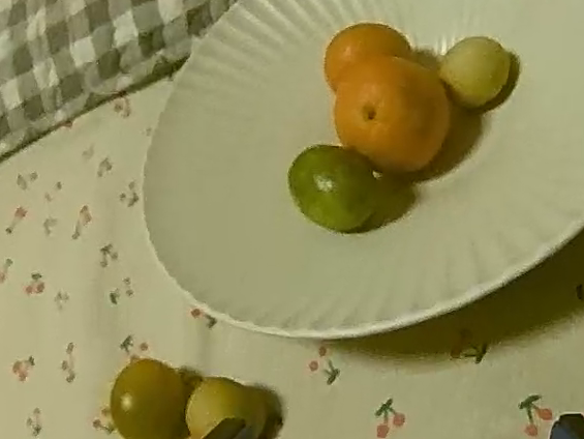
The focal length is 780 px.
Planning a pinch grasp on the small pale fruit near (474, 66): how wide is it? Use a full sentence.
A gripper closing on the small pale fruit near (474, 66) needs an opening of about 2.5 cm.

